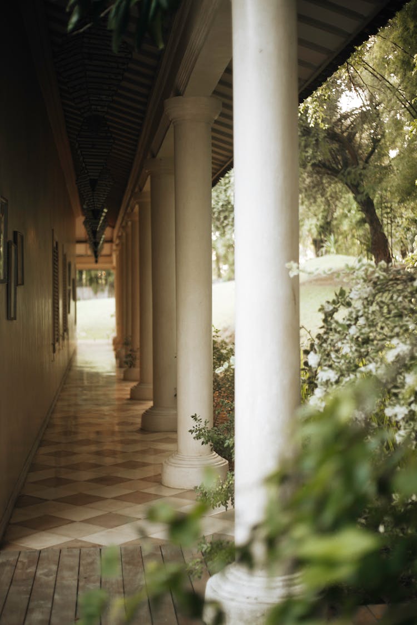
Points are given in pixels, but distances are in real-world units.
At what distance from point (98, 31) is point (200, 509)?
4.65 m

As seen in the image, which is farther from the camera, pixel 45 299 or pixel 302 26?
pixel 45 299

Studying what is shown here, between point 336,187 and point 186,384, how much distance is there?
10.5m

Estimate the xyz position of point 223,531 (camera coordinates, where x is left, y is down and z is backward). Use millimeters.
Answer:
(-98, 1413, -4430)

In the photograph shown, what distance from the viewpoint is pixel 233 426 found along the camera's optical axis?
497 cm

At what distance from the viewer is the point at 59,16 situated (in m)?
6.34

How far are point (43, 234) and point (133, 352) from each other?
5754 mm

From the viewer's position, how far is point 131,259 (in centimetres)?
1418

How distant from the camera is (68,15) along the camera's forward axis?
621 centimetres

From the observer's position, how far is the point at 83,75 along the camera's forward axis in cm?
522

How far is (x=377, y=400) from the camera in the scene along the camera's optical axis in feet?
8.98

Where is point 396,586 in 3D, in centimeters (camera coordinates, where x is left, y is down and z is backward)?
(-26, 39, -97)

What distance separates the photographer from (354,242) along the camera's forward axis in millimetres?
16688

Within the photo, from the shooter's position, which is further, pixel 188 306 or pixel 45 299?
pixel 45 299

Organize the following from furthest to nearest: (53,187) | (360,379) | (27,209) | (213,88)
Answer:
(53,187) → (27,209) → (213,88) → (360,379)

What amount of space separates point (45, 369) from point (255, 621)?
6394 millimetres

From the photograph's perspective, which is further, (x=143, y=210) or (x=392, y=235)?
(x=392, y=235)

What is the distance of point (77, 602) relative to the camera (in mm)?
3342

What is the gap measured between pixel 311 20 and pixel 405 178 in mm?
7685

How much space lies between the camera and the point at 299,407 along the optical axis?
9.88ft

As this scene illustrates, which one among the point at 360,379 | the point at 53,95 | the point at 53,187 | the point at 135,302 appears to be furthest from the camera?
the point at 135,302

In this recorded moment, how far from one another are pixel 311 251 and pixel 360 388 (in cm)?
2071

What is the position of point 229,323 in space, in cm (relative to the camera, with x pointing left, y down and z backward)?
(-60, 31, -1938)
